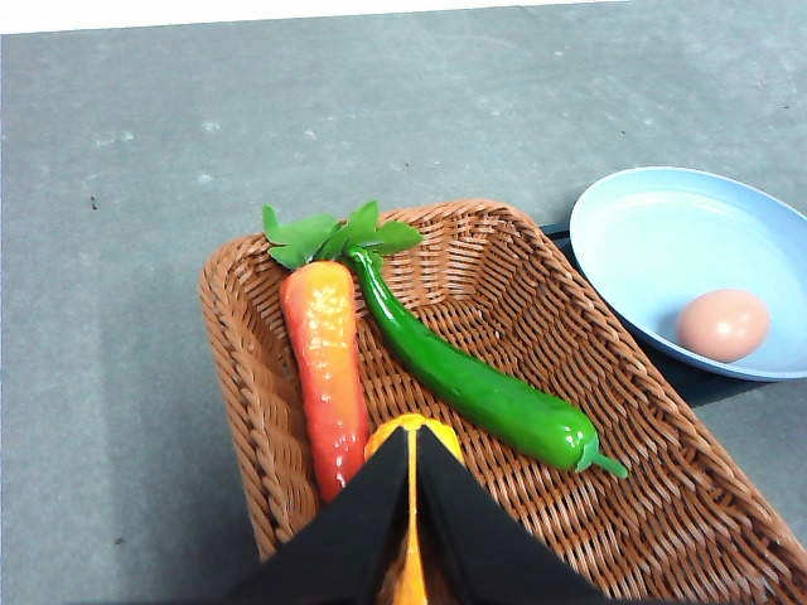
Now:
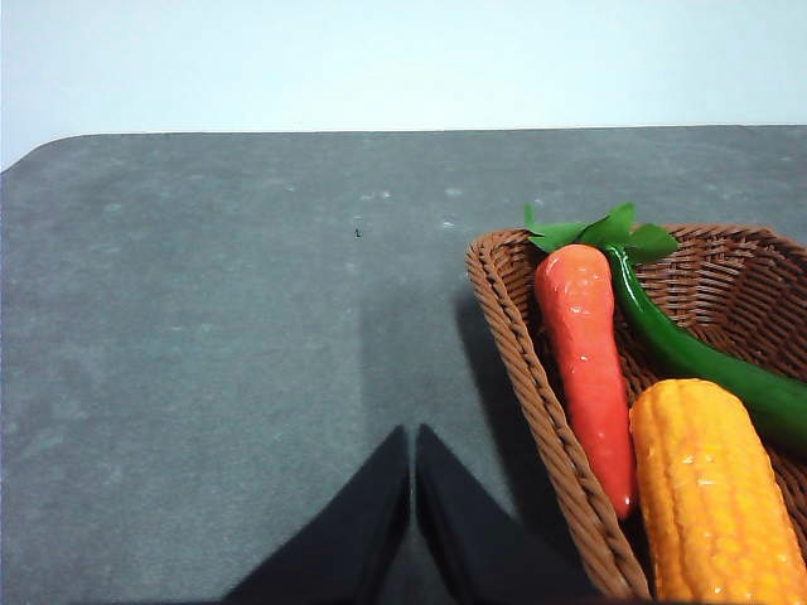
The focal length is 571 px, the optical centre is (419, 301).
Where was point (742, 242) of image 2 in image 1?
[484, 219]
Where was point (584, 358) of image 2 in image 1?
[322, 397]
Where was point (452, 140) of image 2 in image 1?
[210, 38]
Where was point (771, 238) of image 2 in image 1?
[508, 215]
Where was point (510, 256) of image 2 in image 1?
[254, 267]
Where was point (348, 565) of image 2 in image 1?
on the gripper
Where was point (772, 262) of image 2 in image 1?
[509, 239]
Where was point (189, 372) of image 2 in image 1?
out of view
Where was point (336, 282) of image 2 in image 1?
[68, 286]
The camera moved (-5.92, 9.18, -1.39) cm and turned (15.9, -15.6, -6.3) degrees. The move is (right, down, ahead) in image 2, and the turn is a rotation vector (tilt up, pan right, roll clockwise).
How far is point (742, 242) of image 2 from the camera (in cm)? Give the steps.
In image 1: (484, 219)
Lens distortion: small
Corrected for the turn = (484, 219) rotated by (-15.9, 15.6, 6.3) degrees = (652, 396)
Parallax in y = 396 - 242 = 154 px
Pixels from centre = 396 - 301 = 95 px
Depth = (focal length * move down - pixels from centre * move ahead) / parallax = (571 * 9.18 - 95 * (-1.39)) / 154 = (5241.78 - (-132.05)) / 154 = 5373.83 / 154 = 34.9 cm
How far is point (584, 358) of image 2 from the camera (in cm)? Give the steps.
In image 1: (322, 397)
Lens distortion: small
Corrected for the turn = (322, 397) rotated by (-15.9, 15.6, 6.3) degrees = (458, 567)
Parallax in y = 567 - 358 = 209 px
Pixels from centre = 567 - 301 = 266 px
Depth = (focal length * move down - pixels from centre * move ahead) / parallax = (571 * 9.18 - 266 * (-1.39)) / 209 = (5241.78 - (-369.74)) / 209 = 5611.52 / 209 = 26.8 cm
